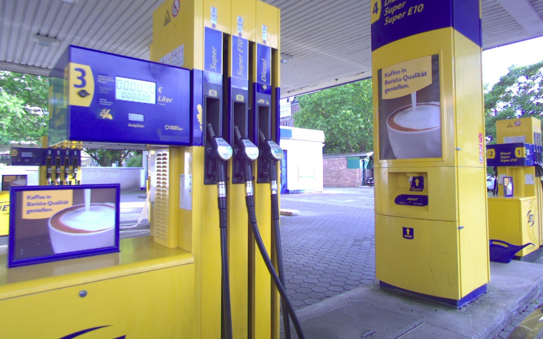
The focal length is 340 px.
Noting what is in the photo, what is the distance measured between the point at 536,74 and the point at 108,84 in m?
29.5

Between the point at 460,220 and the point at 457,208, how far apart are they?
4.96m

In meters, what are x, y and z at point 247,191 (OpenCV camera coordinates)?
(-0.76, 0.65, 10.44)

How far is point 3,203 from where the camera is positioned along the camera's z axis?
644 centimetres

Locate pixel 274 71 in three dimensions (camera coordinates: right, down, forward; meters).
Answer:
(0.02, -0.49, 1.74)

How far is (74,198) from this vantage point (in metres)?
7.67

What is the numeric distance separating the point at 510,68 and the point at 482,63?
2445 centimetres

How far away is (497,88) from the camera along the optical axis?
23436 millimetres

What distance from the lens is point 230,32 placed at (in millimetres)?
1465

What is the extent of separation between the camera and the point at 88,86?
1.30 metres

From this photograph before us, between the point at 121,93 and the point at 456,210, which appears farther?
the point at 456,210

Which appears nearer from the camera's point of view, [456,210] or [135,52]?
[135,52]

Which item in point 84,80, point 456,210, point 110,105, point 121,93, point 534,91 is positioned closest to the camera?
point 121,93

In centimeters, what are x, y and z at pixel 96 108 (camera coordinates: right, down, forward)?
(-71, -24, 133)

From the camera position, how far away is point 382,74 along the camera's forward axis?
3.80 m

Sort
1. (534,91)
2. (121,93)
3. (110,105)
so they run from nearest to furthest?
(121,93), (110,105), (534,91)

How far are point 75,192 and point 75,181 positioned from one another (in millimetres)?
244

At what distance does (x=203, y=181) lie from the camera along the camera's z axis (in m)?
20.8

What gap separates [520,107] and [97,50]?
90.9ft

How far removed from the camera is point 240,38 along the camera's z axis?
1.52 metres

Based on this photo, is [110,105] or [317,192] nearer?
[110,105]

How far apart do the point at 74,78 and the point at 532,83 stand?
30.6 metres

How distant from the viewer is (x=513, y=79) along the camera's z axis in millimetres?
22989
